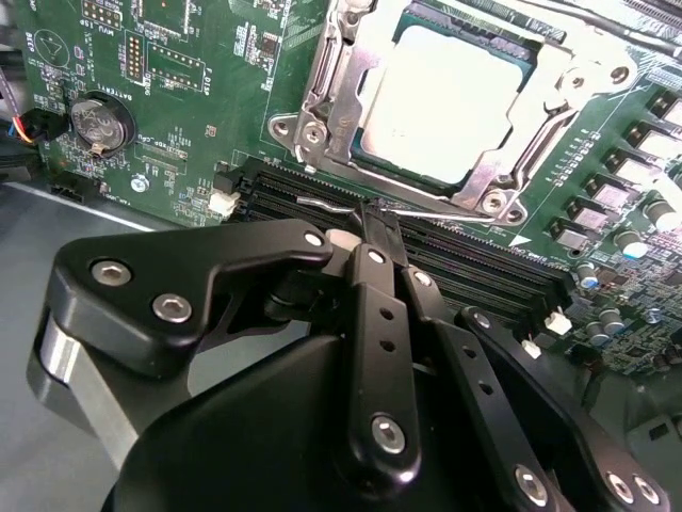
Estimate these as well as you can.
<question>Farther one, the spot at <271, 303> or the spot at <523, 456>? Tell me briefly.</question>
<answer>The spot at <271, 303> sits farther back.</answer>
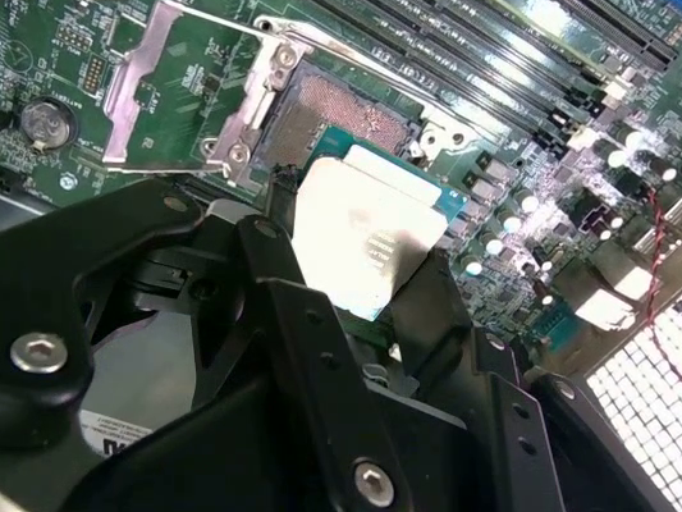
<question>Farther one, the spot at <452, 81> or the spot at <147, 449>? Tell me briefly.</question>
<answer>The spot at <452, 81> sits farther back.</answer>
